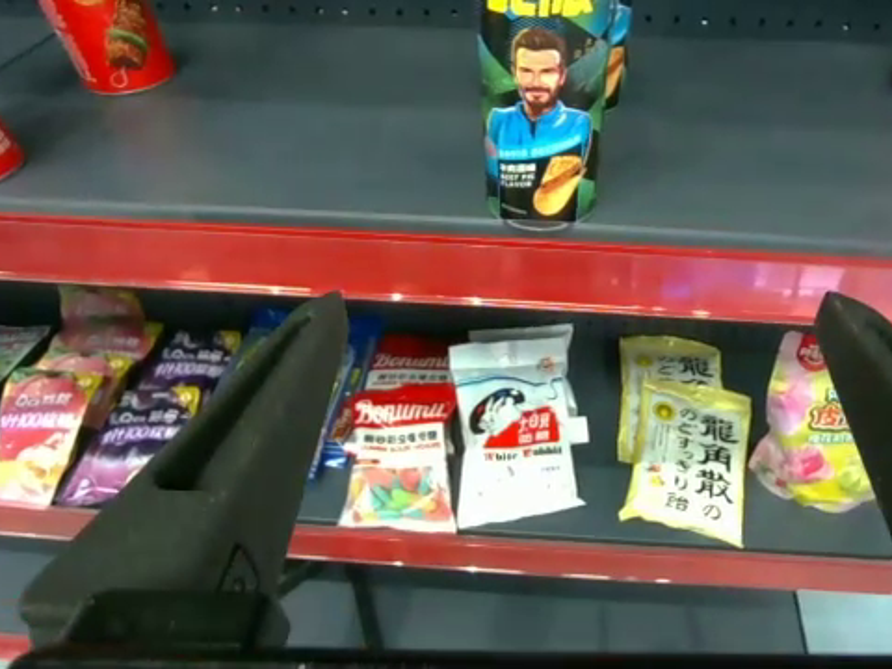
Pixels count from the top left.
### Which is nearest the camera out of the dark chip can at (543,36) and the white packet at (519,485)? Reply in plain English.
Measured from the camera, the closer of the dark chip can at (543,36) and the white packet at (519,485) is the dark chip can.

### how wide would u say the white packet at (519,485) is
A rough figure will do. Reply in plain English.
Width-wise, the white packet at (519,485) comes in at 0.12 m.

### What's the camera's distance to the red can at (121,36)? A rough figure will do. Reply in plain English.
The red can at (121,36) appears at a camera distance of 0.44 m.

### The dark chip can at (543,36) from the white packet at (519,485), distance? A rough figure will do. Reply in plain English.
The estimated distance from the white packet at (519,485) to the dark chip can at (543,36) is 0.51 m.

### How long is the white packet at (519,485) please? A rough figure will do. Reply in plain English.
Tip to tip, the white packet at (519,485) measures about 0.21 m.

